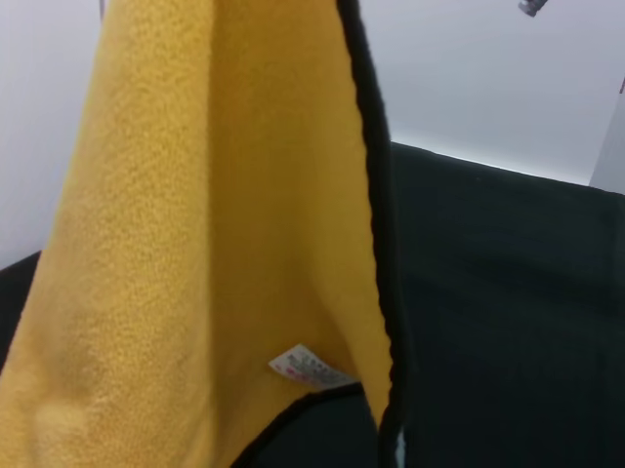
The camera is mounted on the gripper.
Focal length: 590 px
- Depth estimate for point (553,400), please. (in centimeters) Format: JSON
- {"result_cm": 39.2}
- Give the depth of point (479,323) relative to the camera. (in centimeters) Format: JSON
- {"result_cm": 45.9}
- how far away is point (568,205) from the camera in this shot
(in centimeters) Format: JSON
- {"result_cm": 68.3}
- Which object, point (482,176) or point (586,233), has more distance to the camera? Format: JSON
- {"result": "point (482,176)"}
- Say the depth of point (481,354). (in centimeters) Format: JSON
- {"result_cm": 42.6}
- Give me the range from the camera to point (462,422). (in centimeters) Format: JSON
- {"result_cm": 36.9}
